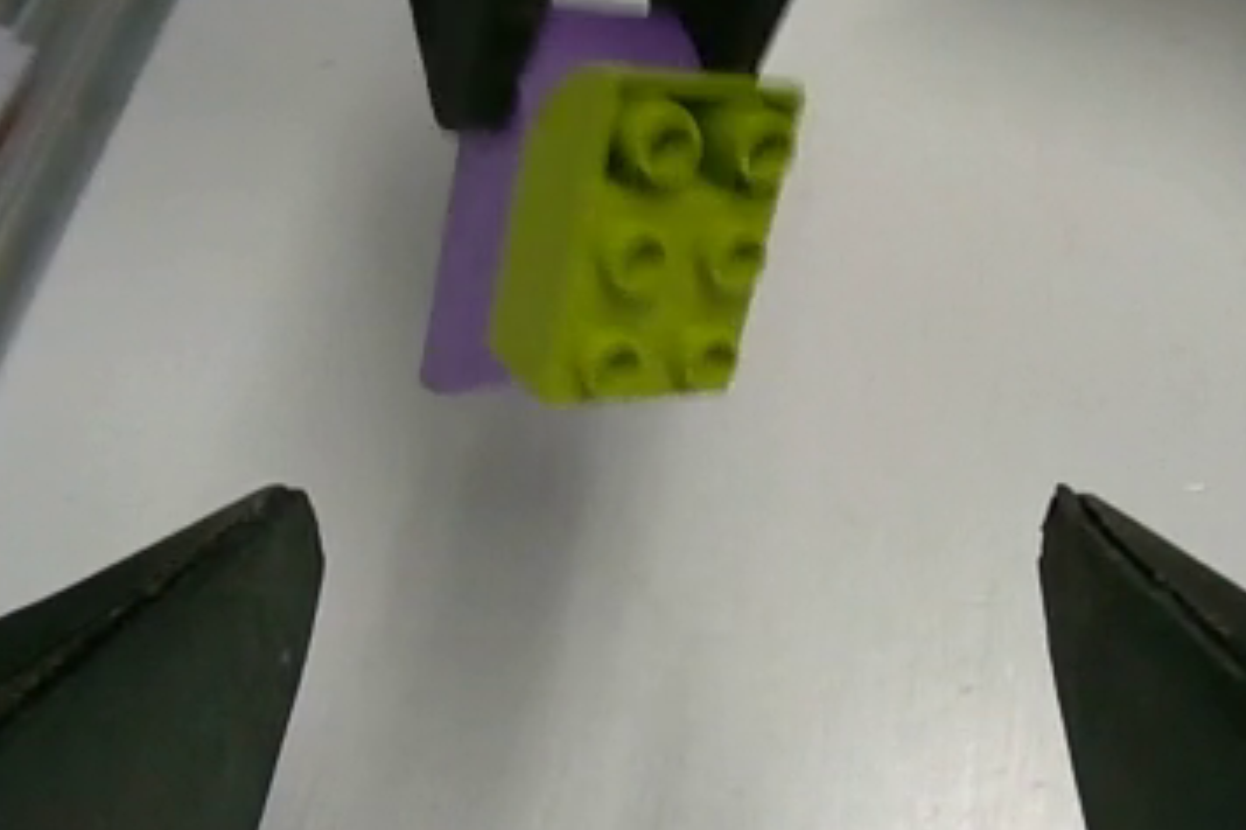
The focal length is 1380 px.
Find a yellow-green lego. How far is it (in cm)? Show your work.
Location: (652, 169)
Edge pixels: (605, 396), (675, 70)
Span in pixels = √((675 − 605)² + (396 − 70)²) = 333 px
Physical span ≈ 4.5 cm
Distance from the camera = focal length × physical span / span in pixels = 1380 × 4.5 / 333 = 18.6 cm
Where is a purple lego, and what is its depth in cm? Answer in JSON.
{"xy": [575, 36], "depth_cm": 19.4}
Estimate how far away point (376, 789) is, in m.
0.35
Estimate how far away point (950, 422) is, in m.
0.40
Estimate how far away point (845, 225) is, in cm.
43.2
